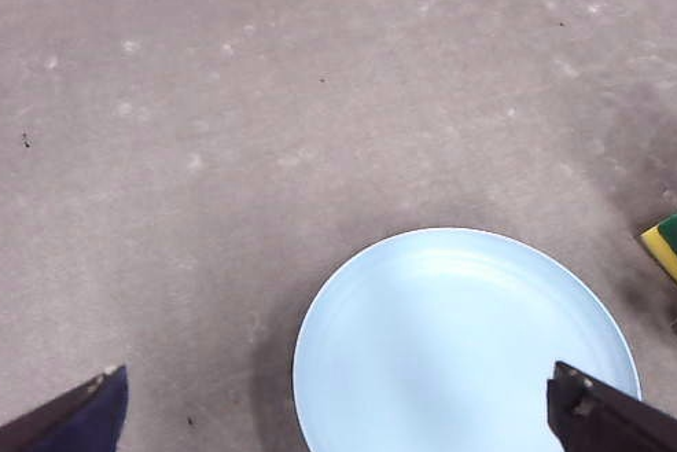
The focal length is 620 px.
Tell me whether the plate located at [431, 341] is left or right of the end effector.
right
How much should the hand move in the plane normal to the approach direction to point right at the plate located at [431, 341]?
0.059 m to the right, 0.117 m down
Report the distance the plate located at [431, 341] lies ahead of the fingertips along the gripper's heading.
0.241 m
